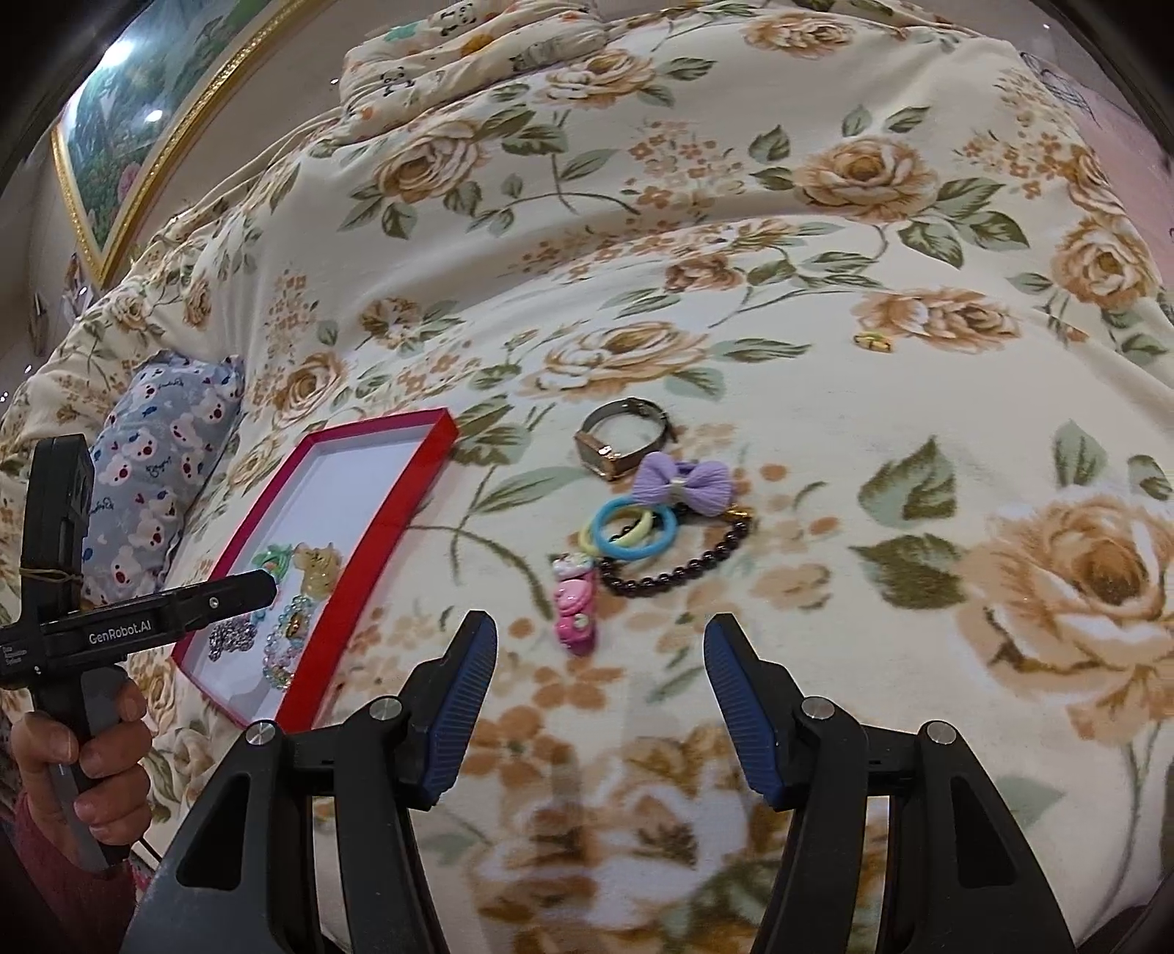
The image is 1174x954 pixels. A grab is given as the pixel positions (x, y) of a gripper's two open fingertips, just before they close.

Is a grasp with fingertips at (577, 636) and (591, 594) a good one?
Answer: No

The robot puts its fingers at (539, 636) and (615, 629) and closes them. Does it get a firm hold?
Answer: Yes

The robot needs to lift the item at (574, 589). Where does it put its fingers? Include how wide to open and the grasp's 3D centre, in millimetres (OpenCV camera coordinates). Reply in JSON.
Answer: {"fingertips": [[575, 552], [577, 691]], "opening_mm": 80, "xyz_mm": [-9, 51, 203]}

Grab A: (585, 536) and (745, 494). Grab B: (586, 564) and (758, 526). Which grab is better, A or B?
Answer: A

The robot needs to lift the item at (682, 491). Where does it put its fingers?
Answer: [[583, 536], [746, 490]]

